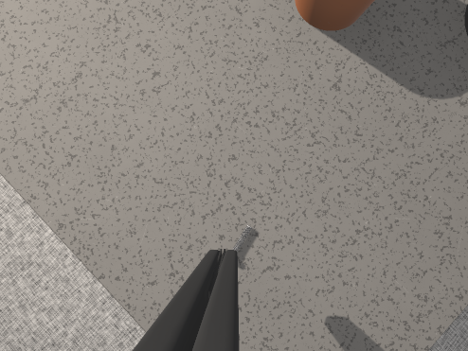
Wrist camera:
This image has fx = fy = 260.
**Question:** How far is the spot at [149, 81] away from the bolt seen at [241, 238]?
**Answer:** Approx. 6.0in

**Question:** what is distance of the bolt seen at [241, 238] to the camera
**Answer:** Approx. 7.8in

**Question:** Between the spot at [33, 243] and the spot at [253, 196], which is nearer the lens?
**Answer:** The spot at [253, 196]

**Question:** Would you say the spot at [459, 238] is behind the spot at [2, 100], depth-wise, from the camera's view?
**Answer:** No

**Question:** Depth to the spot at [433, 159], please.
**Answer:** Approx. 8.0in

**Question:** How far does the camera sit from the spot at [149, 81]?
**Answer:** Approx. 8.8in

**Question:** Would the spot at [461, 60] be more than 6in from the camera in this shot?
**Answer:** Yes

